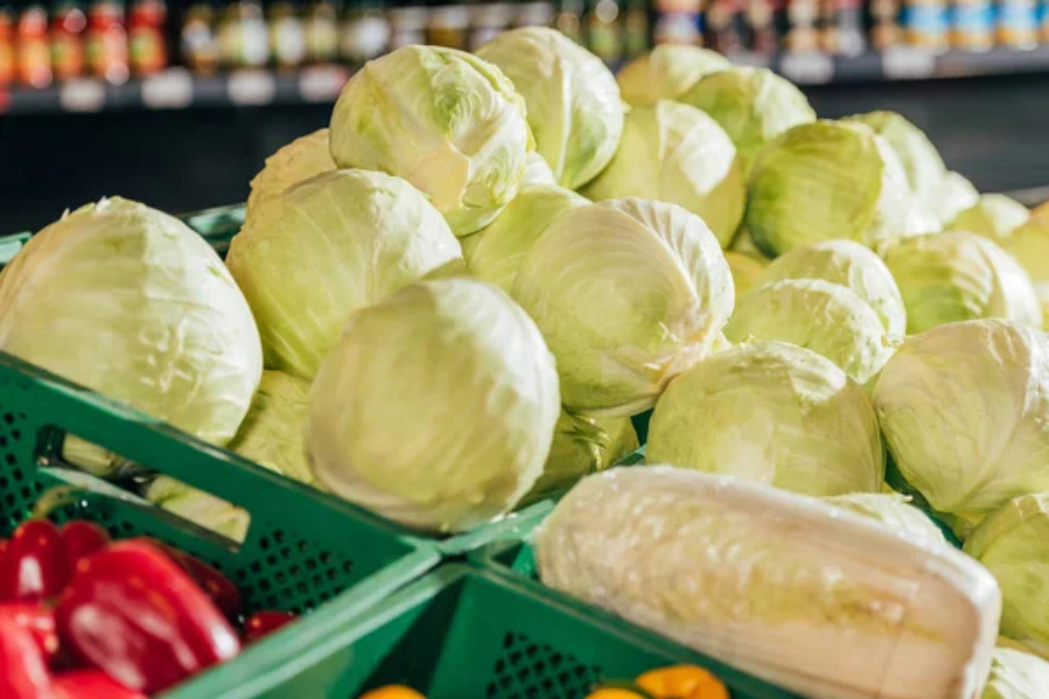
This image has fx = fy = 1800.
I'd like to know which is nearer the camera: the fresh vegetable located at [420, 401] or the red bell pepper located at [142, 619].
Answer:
the red bell pepper
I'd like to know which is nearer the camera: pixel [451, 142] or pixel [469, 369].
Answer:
pixel [469, 369]
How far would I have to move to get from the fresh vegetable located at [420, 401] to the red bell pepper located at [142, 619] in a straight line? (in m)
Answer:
0.27 m
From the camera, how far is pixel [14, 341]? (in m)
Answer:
1.37 m
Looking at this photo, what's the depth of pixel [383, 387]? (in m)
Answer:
1.27 m
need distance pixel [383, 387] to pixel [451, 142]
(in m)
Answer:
0.35 m
